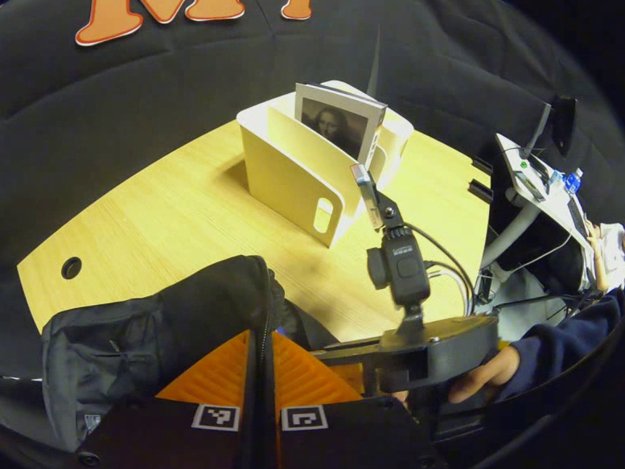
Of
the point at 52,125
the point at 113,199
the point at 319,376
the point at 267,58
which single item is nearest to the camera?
the point at 319,376

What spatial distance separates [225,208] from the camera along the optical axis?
483 mm

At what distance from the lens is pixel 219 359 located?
103 millimetres

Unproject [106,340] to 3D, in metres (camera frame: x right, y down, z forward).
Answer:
(-0.258, 0.164, 0.227)

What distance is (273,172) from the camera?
1.353ft

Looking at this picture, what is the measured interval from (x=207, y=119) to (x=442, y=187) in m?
0.666

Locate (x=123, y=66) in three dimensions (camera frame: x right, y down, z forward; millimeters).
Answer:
(-318, -363, 275)

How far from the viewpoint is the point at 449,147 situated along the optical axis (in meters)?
0.780

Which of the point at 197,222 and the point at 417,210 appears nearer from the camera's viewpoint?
the point at 197,222

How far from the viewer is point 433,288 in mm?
444

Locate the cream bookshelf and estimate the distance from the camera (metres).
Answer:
[295, 174], 0.375 metres

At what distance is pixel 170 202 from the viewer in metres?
0.472

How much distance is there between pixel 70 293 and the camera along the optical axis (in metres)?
0.302

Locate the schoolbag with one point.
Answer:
(158,327)

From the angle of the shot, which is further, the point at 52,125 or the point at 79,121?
the point at 79,121

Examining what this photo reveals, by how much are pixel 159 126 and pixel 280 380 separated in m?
0.615

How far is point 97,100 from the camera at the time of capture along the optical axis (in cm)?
28.4

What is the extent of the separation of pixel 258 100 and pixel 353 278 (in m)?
0.642

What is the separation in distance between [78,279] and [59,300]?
0.220 feet
